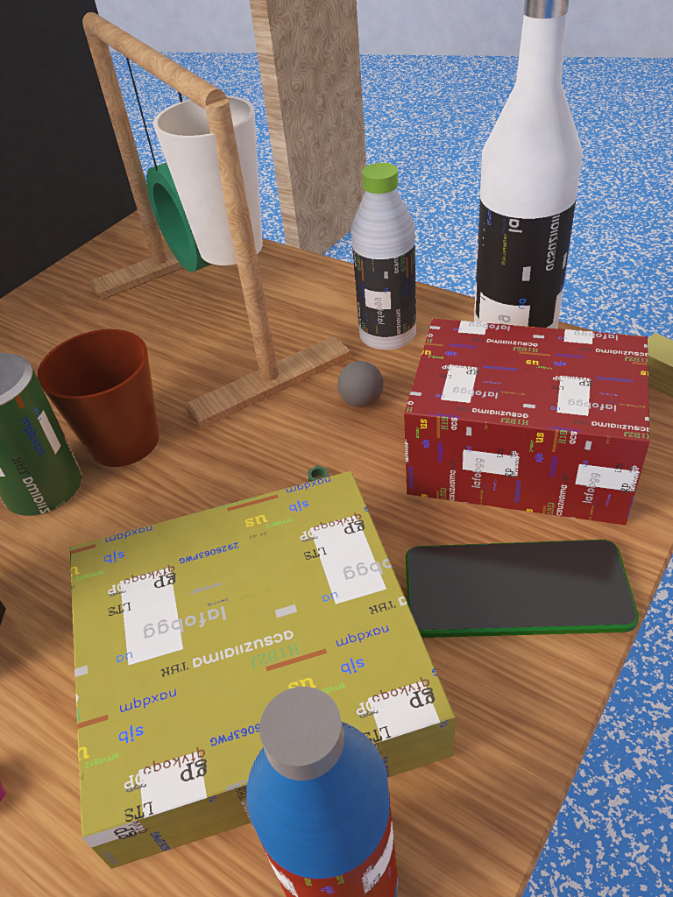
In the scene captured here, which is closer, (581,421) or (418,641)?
(418,641)

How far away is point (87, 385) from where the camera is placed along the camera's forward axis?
0.660 metres

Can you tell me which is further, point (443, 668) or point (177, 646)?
point (443, 668)

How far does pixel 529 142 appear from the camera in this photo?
21.98 inches

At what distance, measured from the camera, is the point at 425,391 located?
0.552 m

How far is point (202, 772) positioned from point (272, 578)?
12.7cm

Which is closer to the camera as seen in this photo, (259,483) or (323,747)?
(323,747)

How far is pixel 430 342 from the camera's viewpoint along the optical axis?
1.943 ft

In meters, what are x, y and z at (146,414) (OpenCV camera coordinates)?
(-0.157, -0.028, 0.631)

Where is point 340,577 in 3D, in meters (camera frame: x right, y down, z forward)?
(0.003, 0.083, 0.488)

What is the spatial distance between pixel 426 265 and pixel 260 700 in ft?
6.706

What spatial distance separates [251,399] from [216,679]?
11.85 inches

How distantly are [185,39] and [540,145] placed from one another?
392.7 centimetres

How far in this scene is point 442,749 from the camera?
0.442 metres

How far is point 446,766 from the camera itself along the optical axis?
45.0 cm

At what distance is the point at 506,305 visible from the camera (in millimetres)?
652

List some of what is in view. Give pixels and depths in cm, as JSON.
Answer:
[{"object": "bottle", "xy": [529, 184], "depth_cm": 57.2}, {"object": "phone", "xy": [520, 589], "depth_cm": 52.2}]

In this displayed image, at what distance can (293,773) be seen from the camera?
272mm
